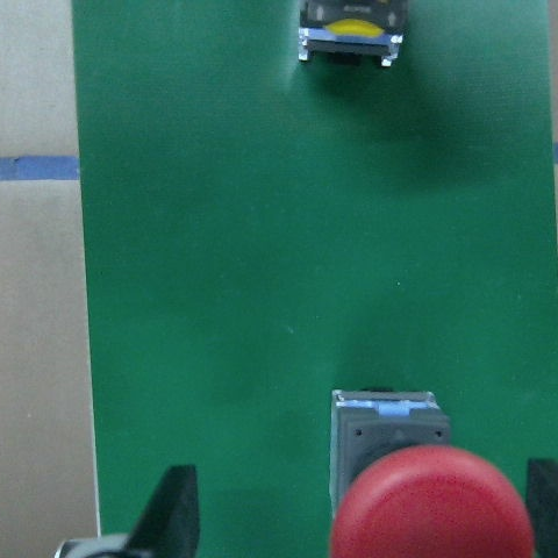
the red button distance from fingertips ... 4.5cm
